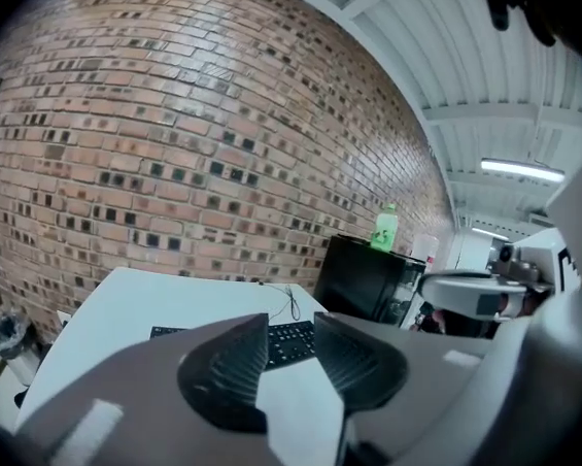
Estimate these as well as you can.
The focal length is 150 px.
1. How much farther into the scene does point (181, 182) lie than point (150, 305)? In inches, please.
5 inches.
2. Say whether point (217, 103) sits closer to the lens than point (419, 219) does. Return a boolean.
True
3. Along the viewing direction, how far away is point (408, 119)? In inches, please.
41 inches.
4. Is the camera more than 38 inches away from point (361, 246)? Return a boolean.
False
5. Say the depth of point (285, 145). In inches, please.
23 inches.
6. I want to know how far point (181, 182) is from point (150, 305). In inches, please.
15 inches.
